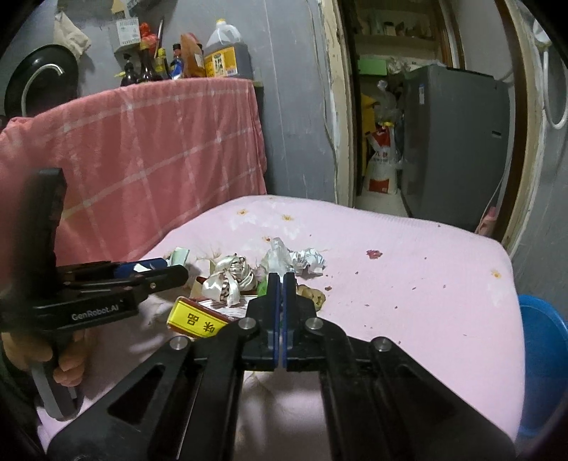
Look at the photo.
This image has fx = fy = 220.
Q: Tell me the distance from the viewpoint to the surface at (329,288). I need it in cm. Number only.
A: 18.7
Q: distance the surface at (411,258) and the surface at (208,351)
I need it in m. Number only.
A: 0.204
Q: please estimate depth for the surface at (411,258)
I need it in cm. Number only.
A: 19.2
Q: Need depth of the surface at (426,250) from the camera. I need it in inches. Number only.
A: 7.7
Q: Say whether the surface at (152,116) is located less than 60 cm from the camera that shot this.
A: yes
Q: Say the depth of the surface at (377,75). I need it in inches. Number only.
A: 46.9
